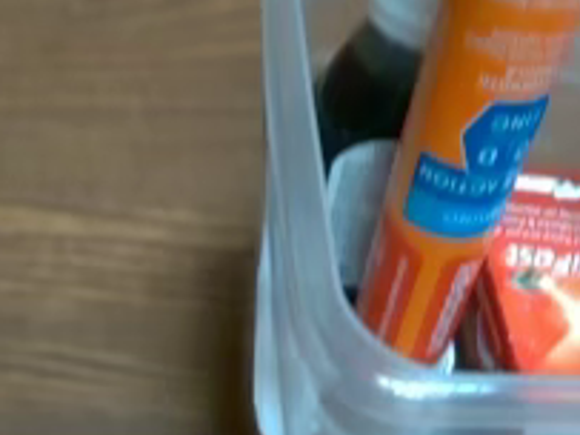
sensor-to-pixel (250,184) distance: 30.7 cm
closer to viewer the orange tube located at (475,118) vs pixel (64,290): the orange tube located at (475,118)
